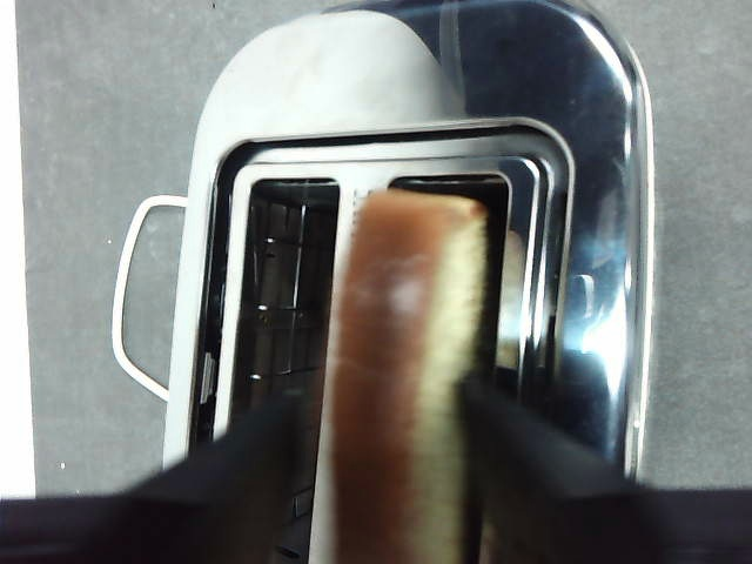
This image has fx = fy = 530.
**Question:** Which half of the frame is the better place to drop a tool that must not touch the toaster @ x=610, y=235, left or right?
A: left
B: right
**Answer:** A: left

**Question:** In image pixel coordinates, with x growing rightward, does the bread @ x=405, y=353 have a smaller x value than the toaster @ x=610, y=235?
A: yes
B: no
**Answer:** A: yes

